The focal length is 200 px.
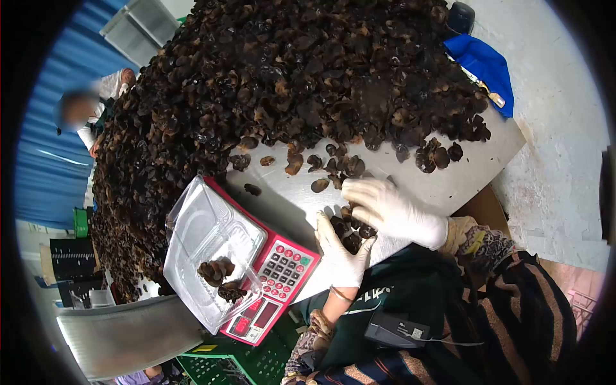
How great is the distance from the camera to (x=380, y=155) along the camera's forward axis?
377 millimetres

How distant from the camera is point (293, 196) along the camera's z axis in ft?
1.388

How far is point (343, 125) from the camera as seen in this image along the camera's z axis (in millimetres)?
374

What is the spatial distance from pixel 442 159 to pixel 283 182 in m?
0.345

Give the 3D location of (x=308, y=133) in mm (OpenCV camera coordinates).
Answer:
(-11, -132, 407)

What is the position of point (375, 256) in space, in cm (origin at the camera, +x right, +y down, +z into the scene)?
(12.0, 11.9, 35.8)

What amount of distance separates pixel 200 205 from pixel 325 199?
10.21 inches

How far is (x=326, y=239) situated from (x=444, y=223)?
21.0 cm

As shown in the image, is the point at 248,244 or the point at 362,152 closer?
the point at 248,244

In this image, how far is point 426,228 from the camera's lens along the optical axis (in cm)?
27.8

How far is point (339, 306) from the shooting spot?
1.031 feet

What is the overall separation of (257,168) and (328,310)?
34.3 cm

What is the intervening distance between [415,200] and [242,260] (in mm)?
339

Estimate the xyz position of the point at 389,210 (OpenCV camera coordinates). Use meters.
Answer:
(0.116, 0.023, 0.288)

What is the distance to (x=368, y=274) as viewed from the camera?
39.5 centimetres

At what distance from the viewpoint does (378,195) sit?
0.976 ft

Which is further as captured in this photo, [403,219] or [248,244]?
[248,244]

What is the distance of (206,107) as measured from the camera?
0.378m

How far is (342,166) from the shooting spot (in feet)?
1.263

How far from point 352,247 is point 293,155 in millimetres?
228
